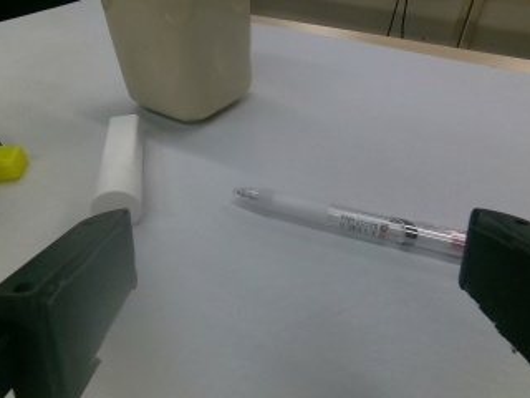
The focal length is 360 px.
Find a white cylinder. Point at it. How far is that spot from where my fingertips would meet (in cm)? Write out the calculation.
Where the fingertips would meet: pixel (292, 219), depth ≈ 11.2 cm
White cylinder: pixel (118, 166), depth ≈ 19.1 cm
Forward = object depth − fingertip depth = 19.1 − 11.2 = 7.9 cm
Right of the fingertips ≈ -8.6 cm
Down from the fingertips ≈ -2.3 cm
Straight-line distance = √(forward² + right² + down²) = √(7.9² + (-8.6)² + (-2.3)²) = 11.9 cm
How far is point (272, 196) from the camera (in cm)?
19.8
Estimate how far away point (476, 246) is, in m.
0.09
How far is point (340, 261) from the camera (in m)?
0.17
